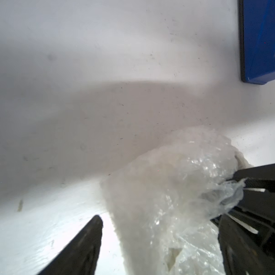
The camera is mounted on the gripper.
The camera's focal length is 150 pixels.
Operator: How far forward must the end effector still travel before its fingertips draw level with the blue tape dispenser at column 268, row 45? Use a full sentence.
Robot: The forward offset of the blue tape dispenser at column 268, row 45 from the gripper's fingertips along the gripper's pointing direction is 17.1 centimeters.
Operator: In this wrist-cam shot, is the blue tape dispenser at column 268, row 45 on the left or the right side of the fingers? Use a full sentence.
Robot: With respect to the fingers, the blue tape dispenser at column 268, row 45 is located on the right.
